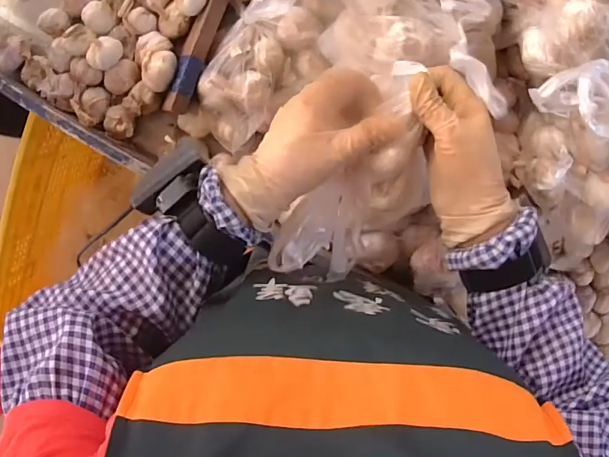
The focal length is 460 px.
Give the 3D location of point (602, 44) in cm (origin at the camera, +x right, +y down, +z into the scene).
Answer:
(25.7, -15.2, 31.4)

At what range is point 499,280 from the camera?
34.7 centimetres

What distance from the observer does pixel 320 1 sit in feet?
1.56

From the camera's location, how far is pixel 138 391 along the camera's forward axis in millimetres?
232

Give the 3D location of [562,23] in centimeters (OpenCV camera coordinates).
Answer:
(21.8, -17.0, 31.9)

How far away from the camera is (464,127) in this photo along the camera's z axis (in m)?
0.31

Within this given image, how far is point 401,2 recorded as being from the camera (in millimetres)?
380

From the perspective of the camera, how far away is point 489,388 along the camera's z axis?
23.6cm

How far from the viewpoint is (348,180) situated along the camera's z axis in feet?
1.31

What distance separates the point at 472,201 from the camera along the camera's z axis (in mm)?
320

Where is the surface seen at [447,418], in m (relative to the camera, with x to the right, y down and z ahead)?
(0.070, 0.100, 0.216)

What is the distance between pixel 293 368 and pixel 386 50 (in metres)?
0.29

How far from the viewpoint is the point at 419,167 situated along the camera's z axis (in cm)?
38.8

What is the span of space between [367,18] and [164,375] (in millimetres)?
350
